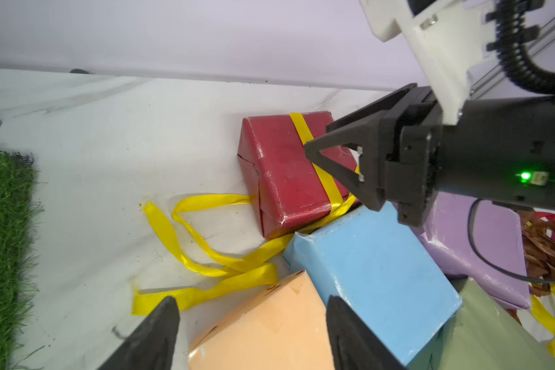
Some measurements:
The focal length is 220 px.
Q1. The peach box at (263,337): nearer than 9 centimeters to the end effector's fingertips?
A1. no

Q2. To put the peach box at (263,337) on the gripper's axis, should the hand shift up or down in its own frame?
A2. down

